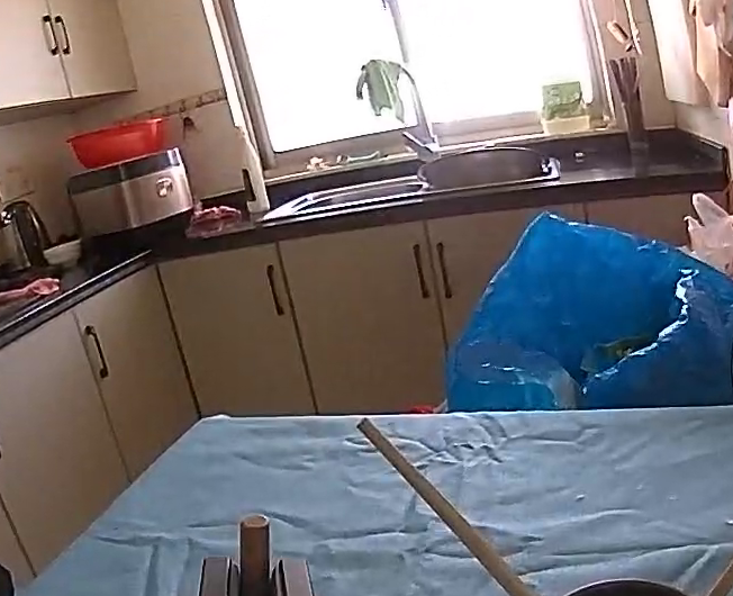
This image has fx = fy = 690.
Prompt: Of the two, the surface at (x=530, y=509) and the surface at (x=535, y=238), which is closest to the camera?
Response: surface at (x=530, y=509)

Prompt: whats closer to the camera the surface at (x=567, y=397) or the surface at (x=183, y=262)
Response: surface at (x=567, y=397)

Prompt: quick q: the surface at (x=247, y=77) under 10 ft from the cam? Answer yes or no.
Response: yes

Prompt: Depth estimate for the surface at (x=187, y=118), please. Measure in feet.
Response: 7.2

